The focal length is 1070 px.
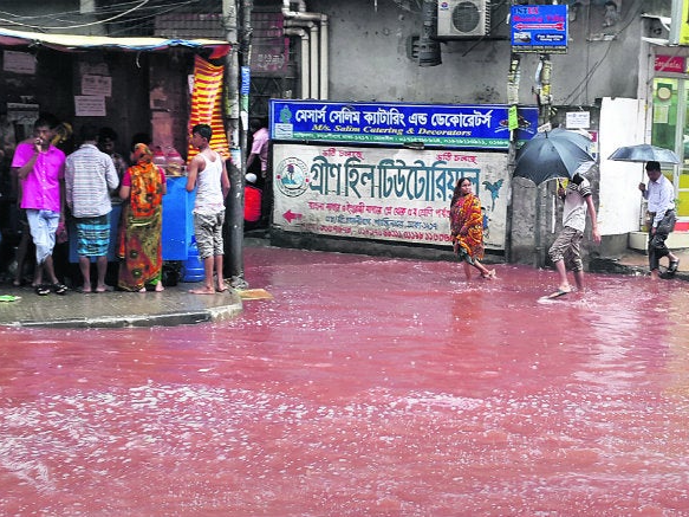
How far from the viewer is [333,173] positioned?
1734 cm

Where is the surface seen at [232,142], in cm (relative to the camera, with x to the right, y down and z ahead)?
(-133, -137, 1270)

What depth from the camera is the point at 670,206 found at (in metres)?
14.4

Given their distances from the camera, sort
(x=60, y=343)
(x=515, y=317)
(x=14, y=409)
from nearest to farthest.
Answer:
(x=14, y=409)
(x=60, y=343)
(x=515, y=317)

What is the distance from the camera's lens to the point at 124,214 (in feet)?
38.7

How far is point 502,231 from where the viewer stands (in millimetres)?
15966

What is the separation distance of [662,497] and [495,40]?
13.2 metres

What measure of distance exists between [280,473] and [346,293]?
6844 millimetres

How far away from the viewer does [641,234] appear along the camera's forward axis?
636 inches

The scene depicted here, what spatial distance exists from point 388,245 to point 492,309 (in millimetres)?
5096

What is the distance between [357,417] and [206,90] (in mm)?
6106

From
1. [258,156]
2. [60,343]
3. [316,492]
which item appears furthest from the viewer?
[258,156]

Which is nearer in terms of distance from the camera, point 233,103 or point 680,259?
point 233,103

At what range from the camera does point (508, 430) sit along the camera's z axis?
723 cm

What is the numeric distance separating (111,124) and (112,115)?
12 centimetres

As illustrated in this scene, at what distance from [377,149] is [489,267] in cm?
276

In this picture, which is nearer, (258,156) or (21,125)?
(21,125)

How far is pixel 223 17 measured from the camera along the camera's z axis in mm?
12619

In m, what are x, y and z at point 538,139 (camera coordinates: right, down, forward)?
(2.37, -1.46, 12.98)

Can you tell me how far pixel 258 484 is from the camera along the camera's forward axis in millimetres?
6155

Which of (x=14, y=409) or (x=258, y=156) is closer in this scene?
(x=14, y=409)

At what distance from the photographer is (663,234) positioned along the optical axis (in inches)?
563

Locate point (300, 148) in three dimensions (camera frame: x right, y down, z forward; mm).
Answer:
(-722, -1816, 17655)
